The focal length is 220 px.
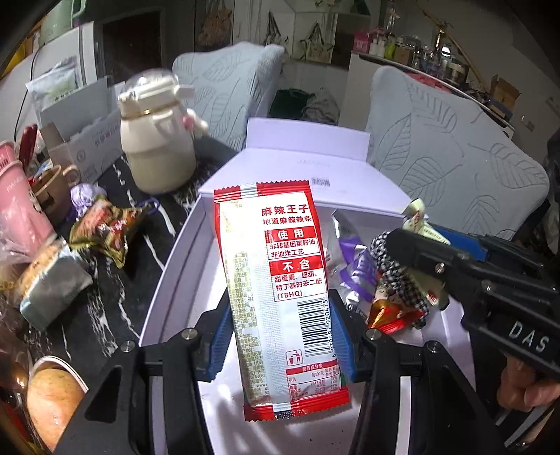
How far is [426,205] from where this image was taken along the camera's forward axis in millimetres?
349

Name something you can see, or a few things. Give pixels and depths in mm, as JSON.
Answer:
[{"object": "open white box", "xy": [175, 280], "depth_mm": 139}, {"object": "cream bottle", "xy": [158, 147], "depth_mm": 203}, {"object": "red-and-white spicy snack packet", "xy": [280, 280], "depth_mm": 104}]

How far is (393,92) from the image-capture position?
31.0cm

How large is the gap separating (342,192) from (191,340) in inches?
6.93

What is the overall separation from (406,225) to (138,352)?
0.143 metres

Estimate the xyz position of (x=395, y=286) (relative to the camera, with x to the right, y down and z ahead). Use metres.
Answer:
(0.084, 0.036, 0.137)

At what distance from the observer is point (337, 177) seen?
0.235 meters

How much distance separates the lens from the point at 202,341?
7.3cm

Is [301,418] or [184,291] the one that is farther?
[184,291]

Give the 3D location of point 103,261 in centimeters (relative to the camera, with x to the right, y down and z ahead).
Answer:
(-20.3, 2.8, 18.5)

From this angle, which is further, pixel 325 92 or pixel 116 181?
pixel 325 92

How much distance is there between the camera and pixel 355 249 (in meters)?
0.155

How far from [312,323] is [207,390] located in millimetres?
100

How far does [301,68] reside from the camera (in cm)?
159.6

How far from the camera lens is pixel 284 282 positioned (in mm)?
104

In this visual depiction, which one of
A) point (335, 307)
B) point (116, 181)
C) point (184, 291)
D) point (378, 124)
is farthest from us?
point (378, 124)

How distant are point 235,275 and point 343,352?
2.44 inches

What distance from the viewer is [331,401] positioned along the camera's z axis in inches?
3.46
